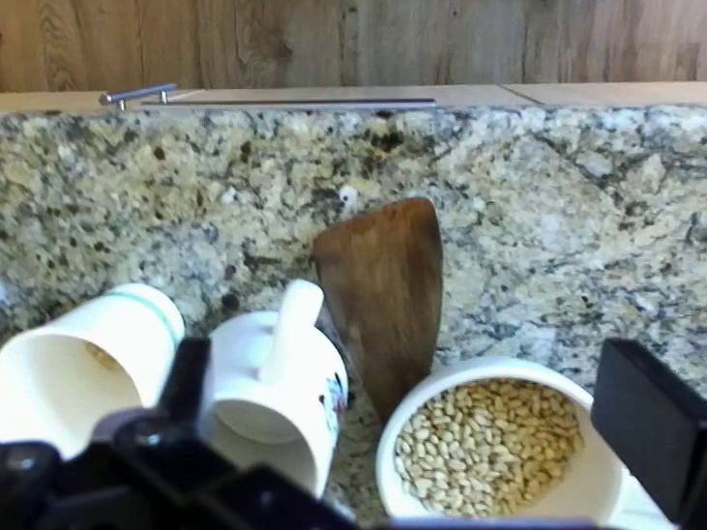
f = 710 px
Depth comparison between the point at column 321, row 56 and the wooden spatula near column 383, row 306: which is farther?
The point at column 321, row 56
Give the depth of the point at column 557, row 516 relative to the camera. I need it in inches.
16.3 in
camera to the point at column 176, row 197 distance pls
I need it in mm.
424 mm
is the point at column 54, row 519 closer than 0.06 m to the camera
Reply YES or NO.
NO
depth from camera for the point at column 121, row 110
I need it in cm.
42.1 cm
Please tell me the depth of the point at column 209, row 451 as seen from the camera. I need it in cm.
10.9 cm
